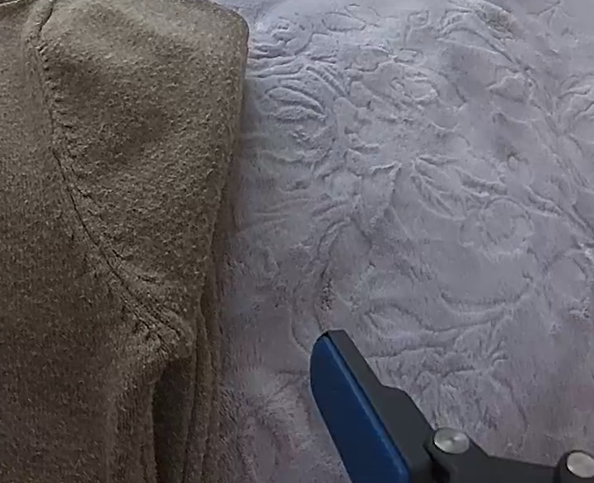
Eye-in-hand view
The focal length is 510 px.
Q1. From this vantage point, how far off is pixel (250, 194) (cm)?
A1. 22.3 cm.

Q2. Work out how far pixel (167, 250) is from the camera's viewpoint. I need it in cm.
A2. 15.1 cm.

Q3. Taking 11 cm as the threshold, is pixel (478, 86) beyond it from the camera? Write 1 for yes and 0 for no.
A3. 1

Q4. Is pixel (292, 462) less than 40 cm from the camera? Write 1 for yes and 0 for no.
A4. 1

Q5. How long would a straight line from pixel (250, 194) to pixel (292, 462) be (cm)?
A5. 11.5 cm.

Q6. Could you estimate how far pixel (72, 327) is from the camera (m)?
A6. 0.137 m.

